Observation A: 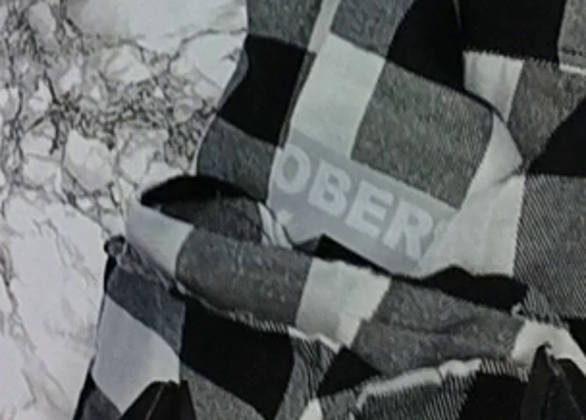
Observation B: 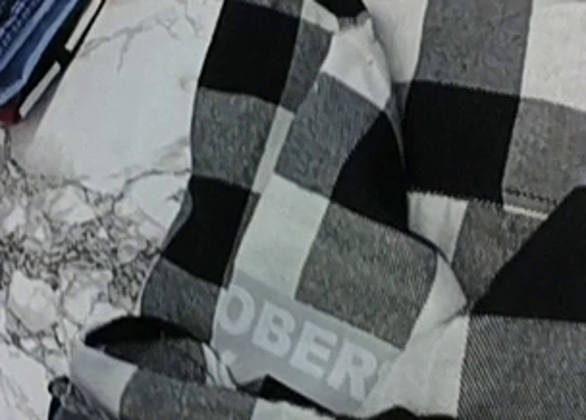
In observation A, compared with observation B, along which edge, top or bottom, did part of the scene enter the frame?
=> Bottom.
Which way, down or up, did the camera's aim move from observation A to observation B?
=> Up.
